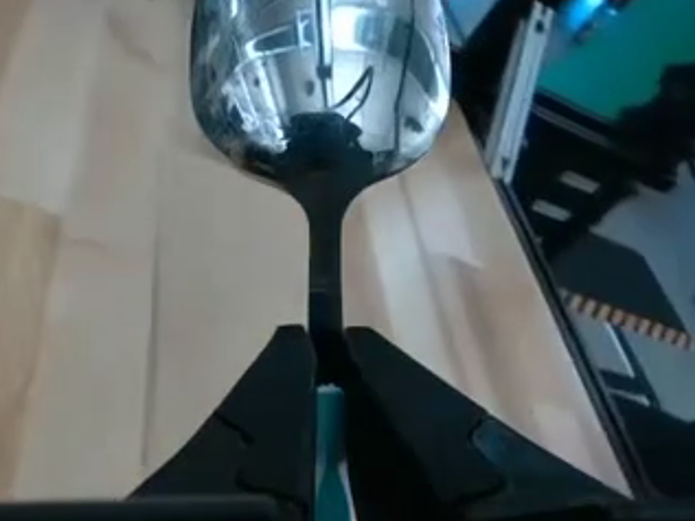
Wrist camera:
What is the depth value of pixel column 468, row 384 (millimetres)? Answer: 388
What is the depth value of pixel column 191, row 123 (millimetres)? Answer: 406
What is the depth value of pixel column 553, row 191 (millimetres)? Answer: 755
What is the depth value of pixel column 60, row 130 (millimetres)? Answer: 341
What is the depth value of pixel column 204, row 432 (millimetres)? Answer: 71
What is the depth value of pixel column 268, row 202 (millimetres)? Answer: 397
